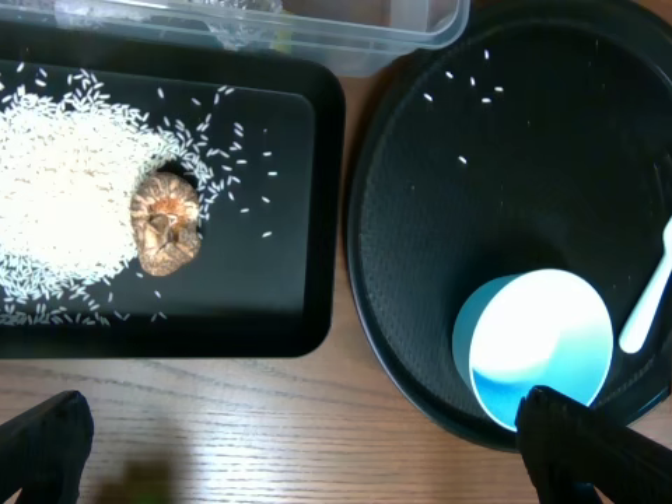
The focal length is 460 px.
A string stretched from pixel column 513, row 476 to pixel column 17, row 126 would measure 46 cm.
The image puts pixel column 303, row 230 at a depth of 32 cm.
Pixel column 490, row 79 is more remote from the camera than pixel column 17, row 126 by 9 cm.
The distance from the camera to pixel column 200, row 402 is 32 cm.
The distance from pixel column 200, row 402 to pixel column 462, row 202 is 24 cm.
The depth at pixel column 462, row 202 is 36 cm.
